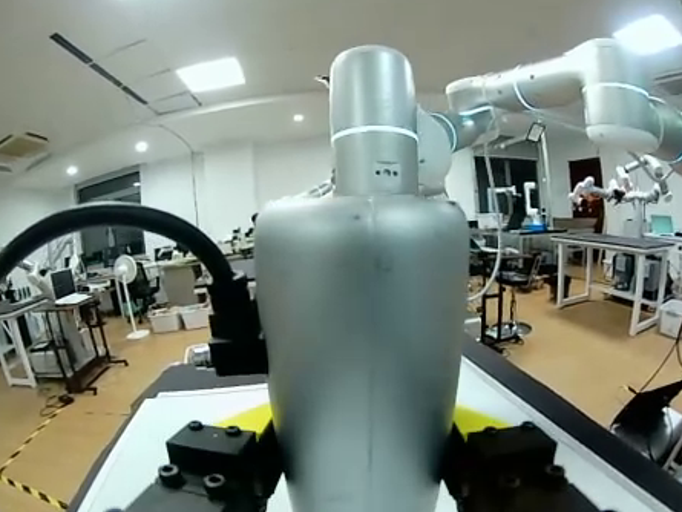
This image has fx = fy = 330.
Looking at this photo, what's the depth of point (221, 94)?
around 10.5 feet
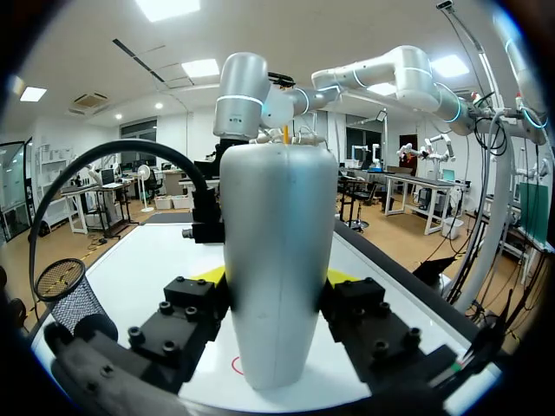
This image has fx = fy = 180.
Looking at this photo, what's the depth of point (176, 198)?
around 11.2 feet
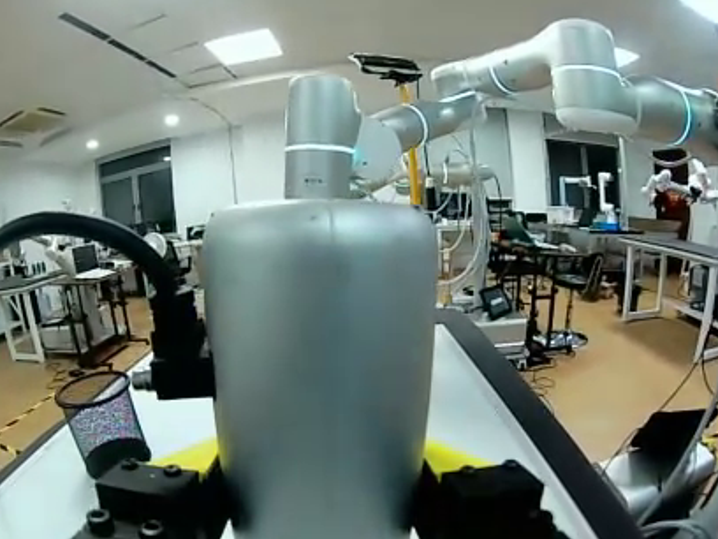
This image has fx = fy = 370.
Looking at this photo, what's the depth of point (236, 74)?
around 11.6 feet
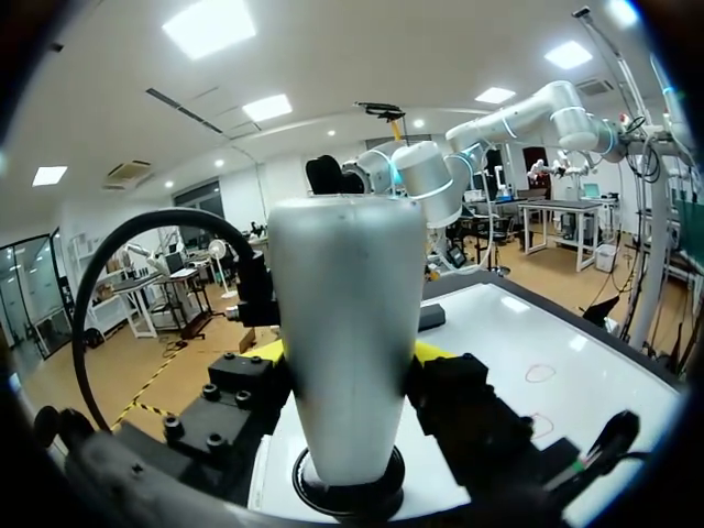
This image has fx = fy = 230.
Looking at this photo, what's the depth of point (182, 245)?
around 9.1 feet
